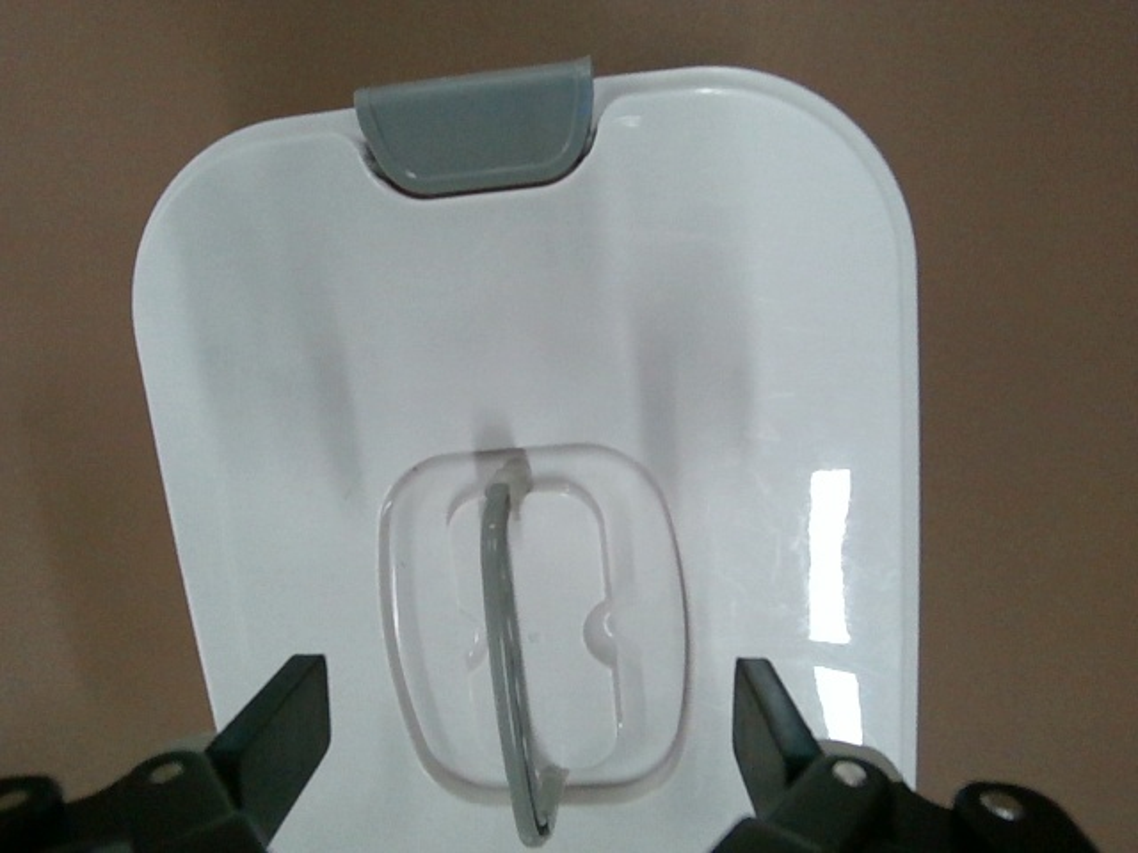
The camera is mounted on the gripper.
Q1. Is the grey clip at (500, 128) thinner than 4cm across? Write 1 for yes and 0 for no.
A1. 1

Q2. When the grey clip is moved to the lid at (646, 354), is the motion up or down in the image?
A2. Down

